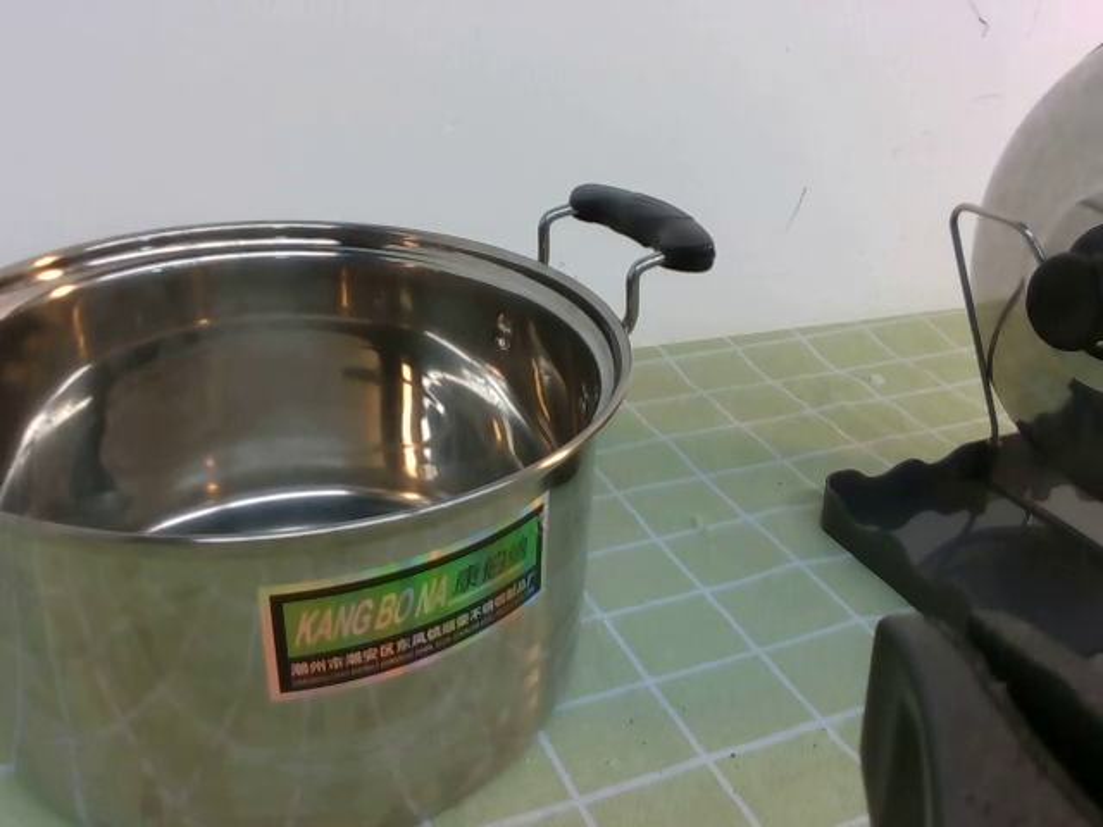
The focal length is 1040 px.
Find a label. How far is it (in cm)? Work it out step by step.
Location: (342, 633)
Opposite edges: (265, 653), (542, 562)
Size in pixels = √((542 − 265)² + (653 − 562)²) = 292 px
Actual size ≈ 8.7 cm
Distance = focal length × actual size ÷ size in pixels = 1040 × 8.7 ÷ 292 = 31.0 cm
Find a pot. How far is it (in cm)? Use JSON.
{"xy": [297, 447], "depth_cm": 48.2}
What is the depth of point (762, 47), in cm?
60.4
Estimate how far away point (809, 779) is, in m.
0.363
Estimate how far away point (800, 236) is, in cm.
68.4
